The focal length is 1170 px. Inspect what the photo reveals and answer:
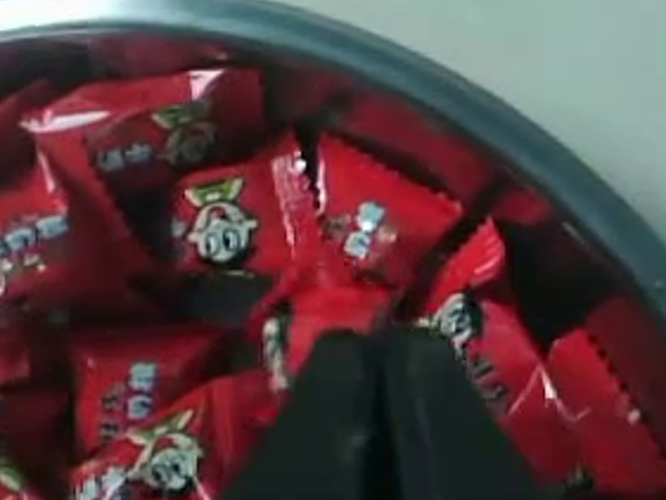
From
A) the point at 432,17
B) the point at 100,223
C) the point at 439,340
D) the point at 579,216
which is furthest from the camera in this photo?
the point at 432,17

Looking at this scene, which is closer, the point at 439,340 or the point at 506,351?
the point at 439,340

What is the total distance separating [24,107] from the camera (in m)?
0.201

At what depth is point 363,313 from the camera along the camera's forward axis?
201 millimetres

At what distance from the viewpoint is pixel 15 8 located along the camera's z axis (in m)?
0.197

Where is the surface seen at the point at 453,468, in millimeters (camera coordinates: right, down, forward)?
(9, 16, 90)

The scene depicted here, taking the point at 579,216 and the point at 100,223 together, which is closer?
the point at 579,216

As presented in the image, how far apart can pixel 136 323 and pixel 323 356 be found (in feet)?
0.357

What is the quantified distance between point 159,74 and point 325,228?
0.039 meters

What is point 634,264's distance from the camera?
0.578 feet

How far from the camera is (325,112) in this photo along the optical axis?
0.657ft

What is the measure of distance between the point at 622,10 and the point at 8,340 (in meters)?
0.125

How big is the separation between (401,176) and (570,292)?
35 millimetres

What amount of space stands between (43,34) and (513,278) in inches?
3.56

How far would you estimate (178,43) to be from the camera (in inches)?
7.60

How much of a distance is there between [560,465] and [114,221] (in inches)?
3.28

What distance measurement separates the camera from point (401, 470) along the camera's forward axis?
9.2cm

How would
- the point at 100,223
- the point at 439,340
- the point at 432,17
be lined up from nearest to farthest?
the point at 439,340, the point at 100,223, the point at 432,17

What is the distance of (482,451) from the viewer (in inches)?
3.65

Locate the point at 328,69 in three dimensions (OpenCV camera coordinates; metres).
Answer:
(-0.001, -0.029, 0.187)

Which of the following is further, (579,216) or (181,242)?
(181,242)

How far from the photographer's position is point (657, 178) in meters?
0.214

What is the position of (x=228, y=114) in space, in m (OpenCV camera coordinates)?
(-0.018, -0.023, 0.201)
